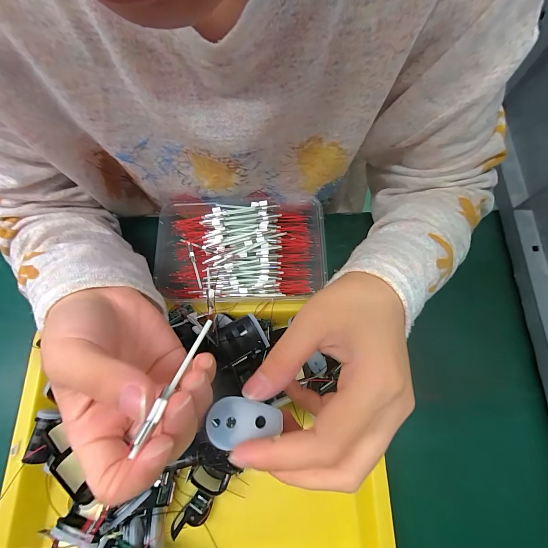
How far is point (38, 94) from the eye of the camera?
199mm

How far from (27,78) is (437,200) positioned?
1.001 ft

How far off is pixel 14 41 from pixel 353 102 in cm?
20.7

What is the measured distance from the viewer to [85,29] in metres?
0.168

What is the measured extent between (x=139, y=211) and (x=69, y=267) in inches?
7.09

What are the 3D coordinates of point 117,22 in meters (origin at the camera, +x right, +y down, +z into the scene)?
(-0.086, -0.136, 0.164)

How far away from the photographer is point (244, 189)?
0.288 metres

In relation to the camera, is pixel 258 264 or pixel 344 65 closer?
pixel 344 65

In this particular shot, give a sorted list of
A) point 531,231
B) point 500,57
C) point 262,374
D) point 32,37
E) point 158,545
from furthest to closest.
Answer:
point 531,231, point 158,545, point 500,57, point 32,37, point 262,374

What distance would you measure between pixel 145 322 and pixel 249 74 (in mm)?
169

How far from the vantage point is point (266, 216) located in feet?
0.979

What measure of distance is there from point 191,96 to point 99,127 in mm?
71

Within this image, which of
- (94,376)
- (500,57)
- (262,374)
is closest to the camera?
(94,376)

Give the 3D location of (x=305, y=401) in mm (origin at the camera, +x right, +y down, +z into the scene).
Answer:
(18, 76, 164)

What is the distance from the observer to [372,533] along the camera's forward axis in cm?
22.7

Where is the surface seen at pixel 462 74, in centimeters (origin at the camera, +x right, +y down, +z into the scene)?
(12.4, -13.1, 19.4)

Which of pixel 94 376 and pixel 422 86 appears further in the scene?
pixel 422 86

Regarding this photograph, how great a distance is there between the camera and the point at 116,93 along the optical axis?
0.661 ft

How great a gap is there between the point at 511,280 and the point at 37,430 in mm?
494

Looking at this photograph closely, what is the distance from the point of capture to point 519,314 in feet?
0.983

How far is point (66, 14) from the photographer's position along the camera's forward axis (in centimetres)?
16.1

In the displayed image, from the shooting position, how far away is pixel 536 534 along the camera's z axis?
0.243m

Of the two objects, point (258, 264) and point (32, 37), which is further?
point (258, 264)
